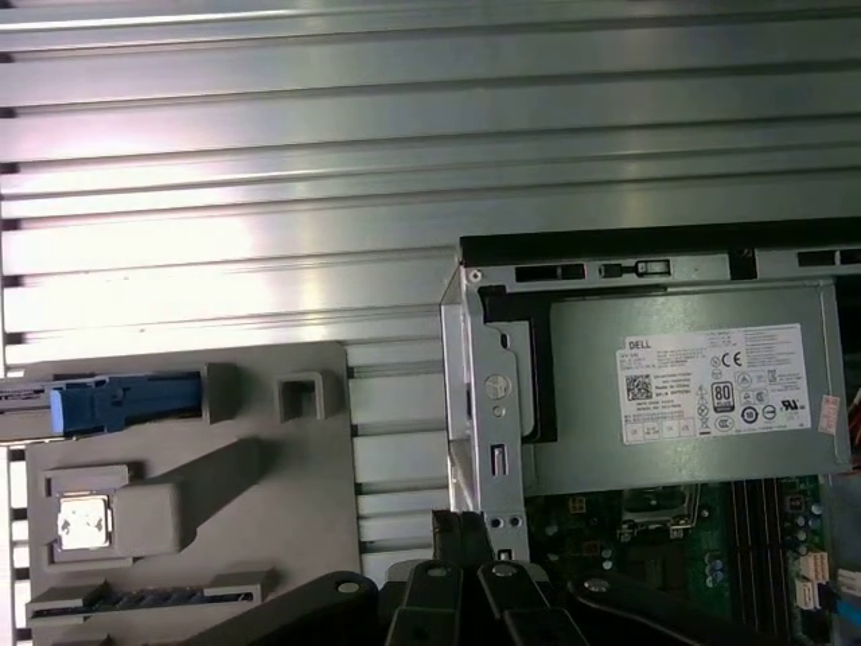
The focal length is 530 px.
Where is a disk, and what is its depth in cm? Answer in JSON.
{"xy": [123, 405], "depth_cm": 24.0}
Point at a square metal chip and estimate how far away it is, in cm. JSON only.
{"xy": [85, 522], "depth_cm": 34.1}
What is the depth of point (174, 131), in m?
0.374
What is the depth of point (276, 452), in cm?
36.0
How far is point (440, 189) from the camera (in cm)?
37.7
